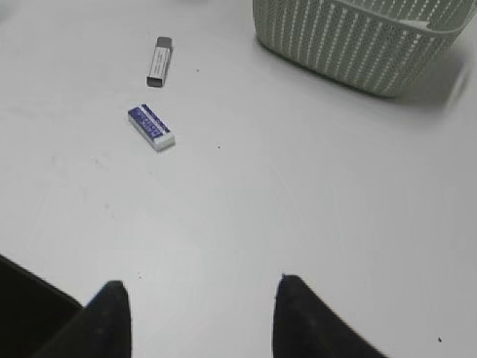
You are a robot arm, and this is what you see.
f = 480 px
The sideways correction needed to align the end effector with the eraser is 4.1 centimetres left.
Using the gripper's own axes, the move from the fingertips to the basket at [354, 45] is 14.3 centimetres right, 3.4 centimetres up and 35.8 centimetres forward.
Moving straight along its axis, the tool tip reaches the level of the grey-capped stick after 39.6 centimetres.
For the TCP to aim directly at the grey-capped stick, the required in-plane correction is 3.7 centimetres left and 1.7 centimetres up.
Depth-wise, along the approach, the eraser lies in front of the fingers by 31.9 centimetres.
